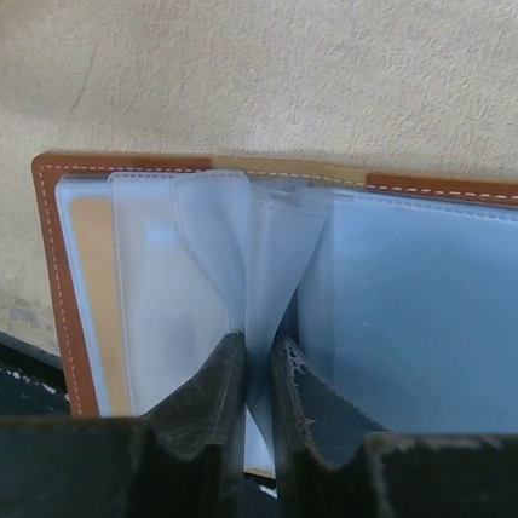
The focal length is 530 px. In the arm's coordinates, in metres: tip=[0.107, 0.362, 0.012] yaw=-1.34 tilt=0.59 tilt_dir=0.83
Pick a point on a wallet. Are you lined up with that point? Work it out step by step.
Wallet: at (458, 289)
Going straight down, the gripper lands at: (268, 339)
Error right in the picture ≈ 0.050 m
Error up in the picture ≈ 0.028 m
Picture right, in the arm's axes = (cos(yaw), sin(yaw)) = (cos(-1.34), sin(-1.34)) = (0.229, -0.973)
Picture up, in the arm's axes = (-sin(yaw), cos(yaw)) = (0.973, 0.229)
Move = error right × picture right + error up × picture up = 0.050 × (0.229, -0.973) + 0.028 × (0.973, 0.229) = (0.039, -0.042) m
Target = tip + move = (0.107, 0.362) + (0.039, -0.042) = (0.146, 0.320) m
Length of the move = √(0.039² + (-0.042)²) = 0.057 m
Lined up (within 0.02 m)? 0.057 ≥ 0.02, so no
